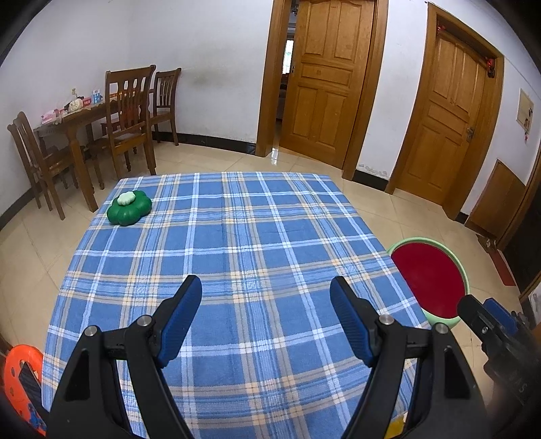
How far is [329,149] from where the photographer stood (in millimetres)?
1983

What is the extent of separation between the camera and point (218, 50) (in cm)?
142.7

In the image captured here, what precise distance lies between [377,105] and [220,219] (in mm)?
1712

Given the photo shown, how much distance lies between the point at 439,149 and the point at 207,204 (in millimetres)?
2281

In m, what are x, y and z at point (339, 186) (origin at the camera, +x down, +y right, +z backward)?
(-0.315, 0.616, -1.715)

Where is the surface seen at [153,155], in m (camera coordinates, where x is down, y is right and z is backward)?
(-0.588, -0.996, -1.540)

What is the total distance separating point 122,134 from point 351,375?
156.1cm

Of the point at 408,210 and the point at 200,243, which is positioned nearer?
the point at 200,243

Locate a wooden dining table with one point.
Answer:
[73, 118]

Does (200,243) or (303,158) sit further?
(303,158)

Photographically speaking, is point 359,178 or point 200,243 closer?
point 200,243

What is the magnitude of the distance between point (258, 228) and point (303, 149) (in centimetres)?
200.6

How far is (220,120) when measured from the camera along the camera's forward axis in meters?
1.90

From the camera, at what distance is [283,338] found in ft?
0.69

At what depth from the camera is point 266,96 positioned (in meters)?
1.64

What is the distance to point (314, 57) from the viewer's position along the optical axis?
5.010 ft

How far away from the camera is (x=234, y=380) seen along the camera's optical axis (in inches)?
6.56

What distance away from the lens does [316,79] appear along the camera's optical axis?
166.1 cm
